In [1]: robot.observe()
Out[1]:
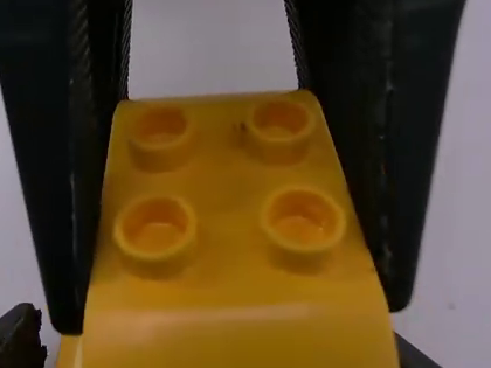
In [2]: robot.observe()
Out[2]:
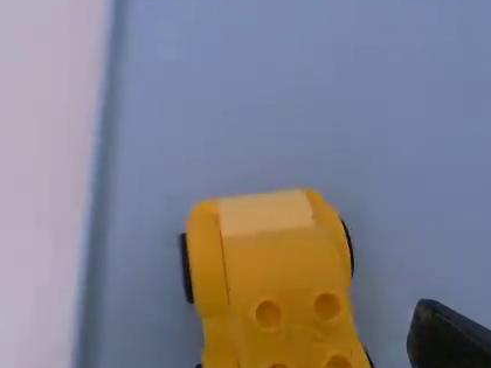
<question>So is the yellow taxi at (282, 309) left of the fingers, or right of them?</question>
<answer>I'd say right.</answer>
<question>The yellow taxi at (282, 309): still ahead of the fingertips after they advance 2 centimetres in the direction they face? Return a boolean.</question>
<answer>True</answer>
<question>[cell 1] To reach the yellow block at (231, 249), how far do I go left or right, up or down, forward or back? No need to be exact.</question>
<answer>0 centimetres to the right, 4 centimetres up and 3 centimetres back in the gripper frame.</answer>
